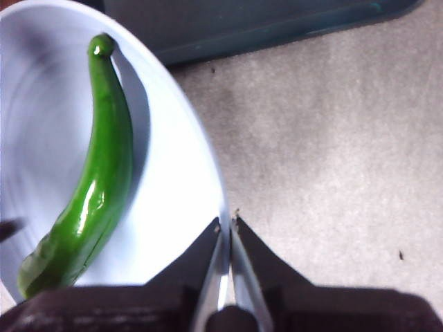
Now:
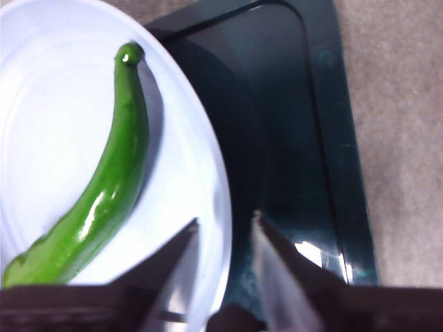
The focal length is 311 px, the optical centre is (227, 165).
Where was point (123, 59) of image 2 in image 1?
moved
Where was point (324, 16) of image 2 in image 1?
out of view
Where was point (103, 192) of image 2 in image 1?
moved
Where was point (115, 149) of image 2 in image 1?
moved
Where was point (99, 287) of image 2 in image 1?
on the gripper
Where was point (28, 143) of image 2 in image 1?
out of view
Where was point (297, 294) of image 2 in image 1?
on the gripper
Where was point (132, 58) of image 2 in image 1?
moved
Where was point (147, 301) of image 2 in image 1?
on the gripper
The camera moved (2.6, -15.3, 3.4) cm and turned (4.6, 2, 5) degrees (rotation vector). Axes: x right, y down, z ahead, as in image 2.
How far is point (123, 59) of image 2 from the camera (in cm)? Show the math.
Same point in image 1: it moved, so can't triangulate
Depth ~ 13.7 cm
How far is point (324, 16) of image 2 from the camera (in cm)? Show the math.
Same point in image 1: out of view, so can't triangulate
Depth ~ 11.6 cm
